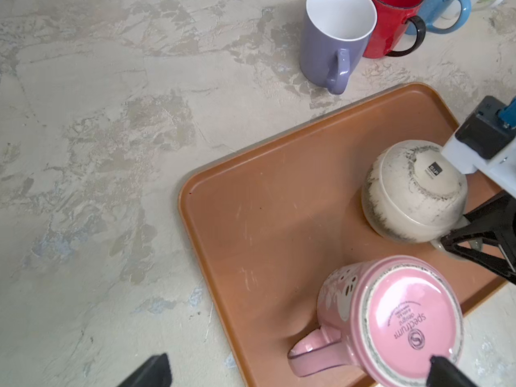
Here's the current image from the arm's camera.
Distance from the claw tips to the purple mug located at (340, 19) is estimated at 0.382 meters.
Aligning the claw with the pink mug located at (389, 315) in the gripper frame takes 0.066 meters right and 0.074 meters down.
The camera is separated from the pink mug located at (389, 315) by 0.194 meters.
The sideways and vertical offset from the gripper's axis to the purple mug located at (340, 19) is 0.061 meters right and 0.111 meters up.
